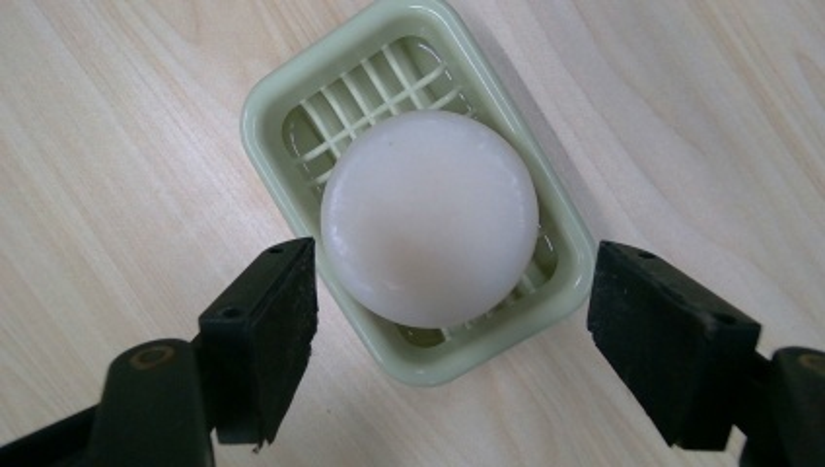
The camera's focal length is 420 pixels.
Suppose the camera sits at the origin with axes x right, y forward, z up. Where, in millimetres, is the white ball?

(6, 122, 7)

